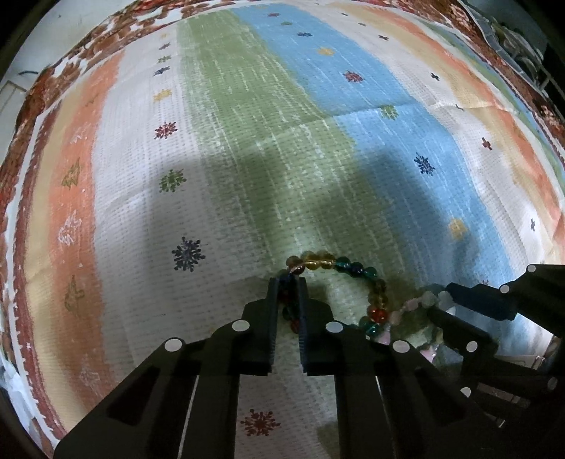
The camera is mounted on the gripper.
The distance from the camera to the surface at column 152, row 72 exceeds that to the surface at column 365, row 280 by 5.7 cm.
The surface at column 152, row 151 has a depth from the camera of 14.7 cm.
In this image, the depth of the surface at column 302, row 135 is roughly 15.0 cm.
